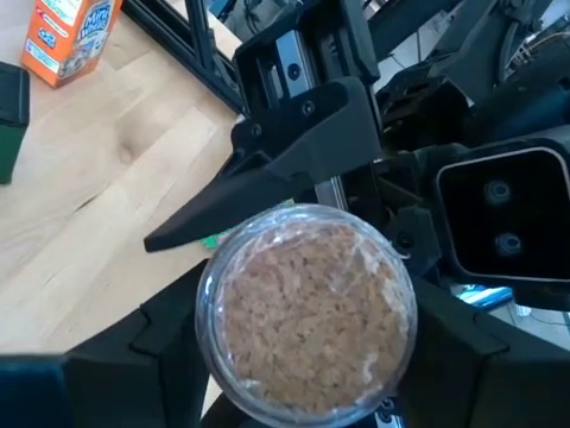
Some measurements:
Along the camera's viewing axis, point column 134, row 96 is 18.1 in out.
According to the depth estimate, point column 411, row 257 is 6.0 in from the camera.
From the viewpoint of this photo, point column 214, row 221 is 4.2 in away.
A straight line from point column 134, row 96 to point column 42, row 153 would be 5.9 in long.
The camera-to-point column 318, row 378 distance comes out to 2.6 in.
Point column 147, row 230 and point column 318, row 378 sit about 13.6 in from each other.
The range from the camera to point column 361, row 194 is 6.2 in.
